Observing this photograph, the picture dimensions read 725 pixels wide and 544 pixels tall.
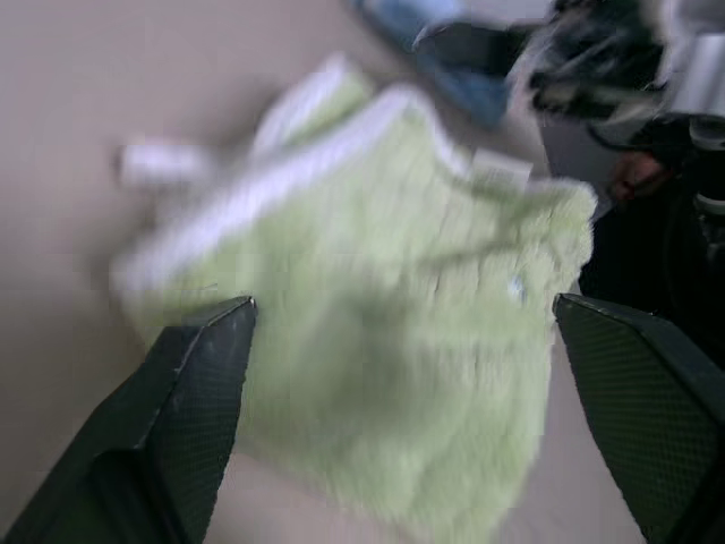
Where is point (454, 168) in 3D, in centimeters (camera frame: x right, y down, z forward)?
(4.1, -4.7, 19.7)

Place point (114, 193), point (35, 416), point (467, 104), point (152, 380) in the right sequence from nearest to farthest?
point (152, 380)
point (35, 416)
point (114, 193)
point (467, 104)

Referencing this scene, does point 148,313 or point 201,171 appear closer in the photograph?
point 148,313

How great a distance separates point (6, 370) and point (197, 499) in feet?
0.178

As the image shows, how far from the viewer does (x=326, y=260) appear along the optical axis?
0.400 feet

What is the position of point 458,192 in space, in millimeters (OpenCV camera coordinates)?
(41, -35, 190)

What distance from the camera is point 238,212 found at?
0.115 m

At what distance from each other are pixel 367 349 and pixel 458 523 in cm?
5.3

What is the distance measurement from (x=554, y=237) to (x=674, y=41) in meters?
0.122

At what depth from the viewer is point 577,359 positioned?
0.308 ft

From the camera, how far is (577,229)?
7.08 inches

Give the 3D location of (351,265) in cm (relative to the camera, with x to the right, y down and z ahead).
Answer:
(-0.3, -0.2, 12.7)

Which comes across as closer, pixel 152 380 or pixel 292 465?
pixel 152 380

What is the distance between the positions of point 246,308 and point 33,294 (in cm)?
5.1

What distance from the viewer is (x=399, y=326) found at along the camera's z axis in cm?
12.8

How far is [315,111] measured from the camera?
0.537 feet

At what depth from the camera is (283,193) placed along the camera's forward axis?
0.124 metres

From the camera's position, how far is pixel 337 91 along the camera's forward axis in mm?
173

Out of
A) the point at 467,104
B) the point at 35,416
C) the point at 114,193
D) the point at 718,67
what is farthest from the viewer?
the point at 467,104

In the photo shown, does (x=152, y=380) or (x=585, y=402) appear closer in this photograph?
(x=152, y=380)

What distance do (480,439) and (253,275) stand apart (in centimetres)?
8.2

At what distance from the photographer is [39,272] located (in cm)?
10.2

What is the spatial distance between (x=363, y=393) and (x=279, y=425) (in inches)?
0.94
